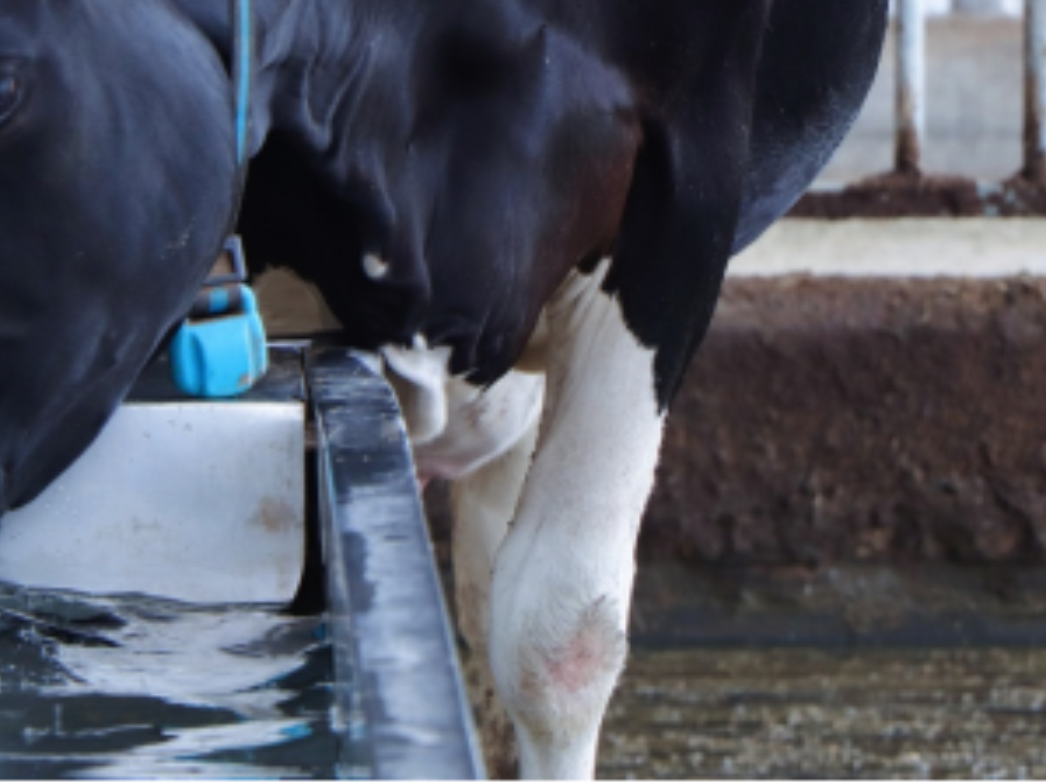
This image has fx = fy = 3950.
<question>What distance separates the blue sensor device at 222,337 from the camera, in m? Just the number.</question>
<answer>2.55</answer>
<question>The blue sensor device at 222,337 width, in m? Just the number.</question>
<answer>0.06</answer>
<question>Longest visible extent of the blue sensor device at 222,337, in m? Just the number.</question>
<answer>0.10</answer>
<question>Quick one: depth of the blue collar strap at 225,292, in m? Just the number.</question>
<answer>2.58</answer>
